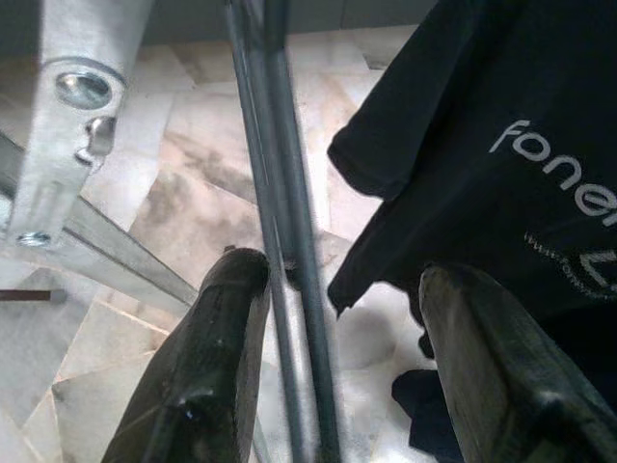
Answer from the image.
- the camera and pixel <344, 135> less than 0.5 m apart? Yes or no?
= yes
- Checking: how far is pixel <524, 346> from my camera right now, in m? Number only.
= 0.064
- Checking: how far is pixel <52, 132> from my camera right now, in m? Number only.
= 0.099
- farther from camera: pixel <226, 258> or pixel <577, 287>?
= pixel <577, 287>
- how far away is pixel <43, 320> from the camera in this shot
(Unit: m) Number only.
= 0.772
